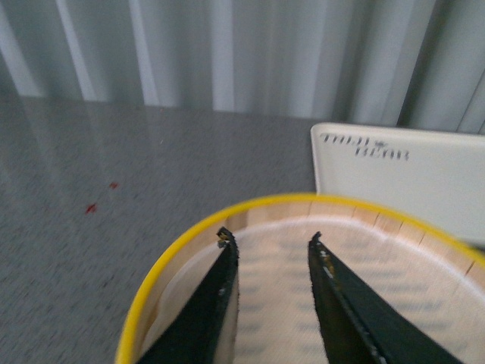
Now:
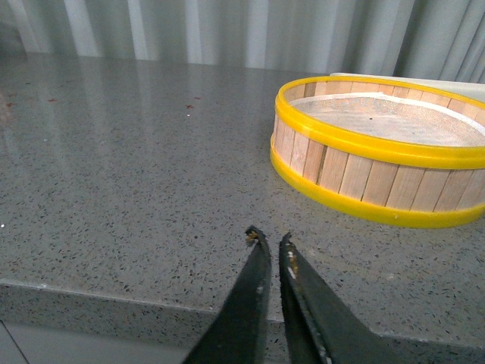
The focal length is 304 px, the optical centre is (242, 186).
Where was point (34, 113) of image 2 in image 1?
out of view
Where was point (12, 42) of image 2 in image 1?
out of view
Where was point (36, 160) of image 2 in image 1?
out of view
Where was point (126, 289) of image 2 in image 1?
out of view
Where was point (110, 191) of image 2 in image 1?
out of view
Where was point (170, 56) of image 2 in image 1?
[124, 95]
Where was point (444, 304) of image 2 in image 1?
out of view
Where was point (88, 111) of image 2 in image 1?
out of view
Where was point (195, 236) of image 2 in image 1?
out of view
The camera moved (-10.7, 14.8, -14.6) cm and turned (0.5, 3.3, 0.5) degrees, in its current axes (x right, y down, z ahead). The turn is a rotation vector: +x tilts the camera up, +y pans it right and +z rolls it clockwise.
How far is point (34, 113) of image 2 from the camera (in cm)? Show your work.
Same point in image 1: out of view, so can't triangulate
Depth by eye ≈ 41.5 cm
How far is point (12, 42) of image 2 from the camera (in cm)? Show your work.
Same point in image 1: out of view, so can't triangulate
Depth by eye ≈ 79.4 cm
